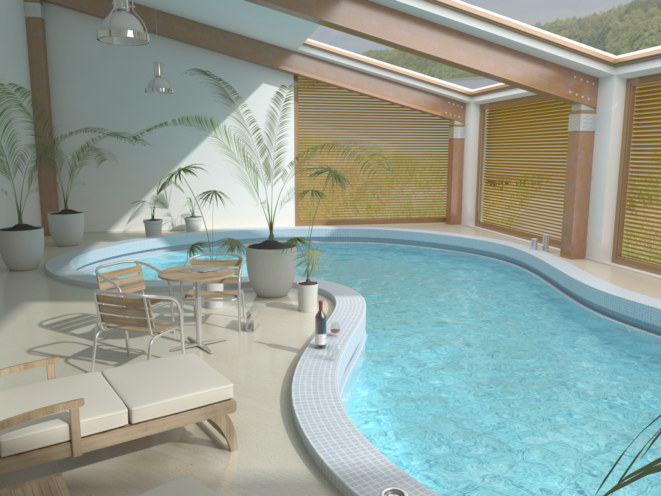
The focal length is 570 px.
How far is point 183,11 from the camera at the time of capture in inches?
475

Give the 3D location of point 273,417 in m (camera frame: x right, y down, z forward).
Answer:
(-0.40, 1.18, 3.99)

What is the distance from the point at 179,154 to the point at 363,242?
187 inches

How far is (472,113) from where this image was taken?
46.2 ft

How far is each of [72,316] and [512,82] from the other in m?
7.40

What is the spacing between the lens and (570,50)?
29.1 ft

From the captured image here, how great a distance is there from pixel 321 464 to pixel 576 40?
58.1 ft

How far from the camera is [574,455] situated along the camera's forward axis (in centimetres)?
399

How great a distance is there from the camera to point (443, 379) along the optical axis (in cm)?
533

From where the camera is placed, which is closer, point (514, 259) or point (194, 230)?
point (514, 259)

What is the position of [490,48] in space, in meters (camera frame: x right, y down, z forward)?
(2.52, -3.16, 9.04)

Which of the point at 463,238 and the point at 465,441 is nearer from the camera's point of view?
the point at 465,441

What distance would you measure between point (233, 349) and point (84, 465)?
6.87ft

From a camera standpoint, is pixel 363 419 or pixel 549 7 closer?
pixel 363 419

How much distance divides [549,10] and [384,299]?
1376 cm

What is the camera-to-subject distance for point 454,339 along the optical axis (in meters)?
6.48

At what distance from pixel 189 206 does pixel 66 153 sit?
114 inches

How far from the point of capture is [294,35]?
11775 millimetres

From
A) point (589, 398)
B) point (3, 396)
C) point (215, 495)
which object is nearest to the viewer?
point (215, 495)

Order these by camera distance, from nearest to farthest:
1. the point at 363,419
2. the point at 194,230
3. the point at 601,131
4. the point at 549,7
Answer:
the point at 363,419 < the point at 601,131 < the point at 194,230 < the point at 549,7

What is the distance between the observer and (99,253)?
34.4 ft

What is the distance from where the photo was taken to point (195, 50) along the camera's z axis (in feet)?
42.9

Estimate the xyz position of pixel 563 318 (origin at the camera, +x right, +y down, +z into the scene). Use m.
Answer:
(2.98, 0.90, 7.32)
